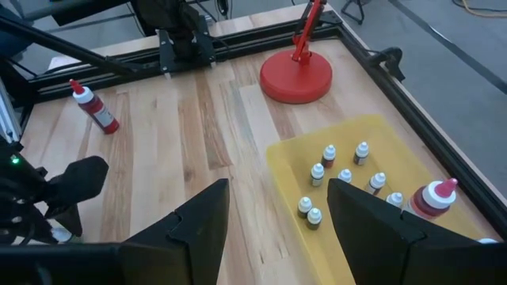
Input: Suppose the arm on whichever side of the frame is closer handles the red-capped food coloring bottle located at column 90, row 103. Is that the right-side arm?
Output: no
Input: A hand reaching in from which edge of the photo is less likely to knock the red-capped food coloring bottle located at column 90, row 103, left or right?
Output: right
